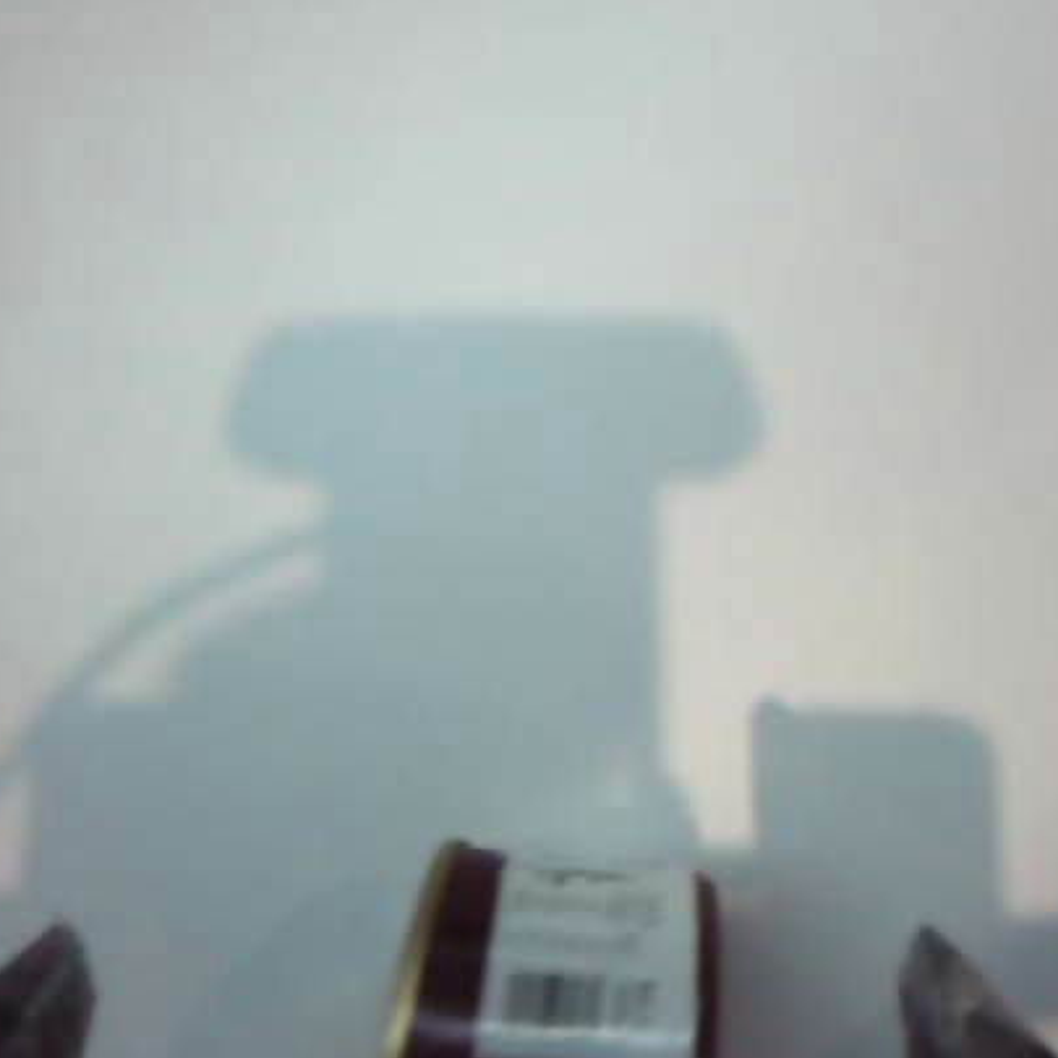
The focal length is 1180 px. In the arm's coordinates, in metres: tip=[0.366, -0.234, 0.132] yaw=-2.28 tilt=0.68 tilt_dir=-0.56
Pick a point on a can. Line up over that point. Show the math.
Can: pixel (560, 978)
Where the gripper would land: (574, 876)
Offset right in the picture ≈ 0.000 m
Offset up in the picture ≈ -0.009 m
Picture right, in the arm's axes = (cos(yaw), sin(yaw)) = (cos(-2.28), sin(-2.28)) = (-0.651, -0.759)
Picture up, in the arm's axes = (-sin(yaw), cos(yaw)) = (0.759, -0.651)
Move = offset right * picture right + offset up * picture up = 0.000 * (-0.651, -0.759) + (-0.009) * (0.759, -0.651) = (-0.007, 0.006) m
New position = tip + move = (0.366, -0.234) + (-0.007, 0.006) = (0.359, -0.228) m
Distance to move = sqrt((-0.007)^2 + 0.006^2) = 0.009 m
Lined up before moving (within 0.02 m)? 0.009 < 0.02, so yes
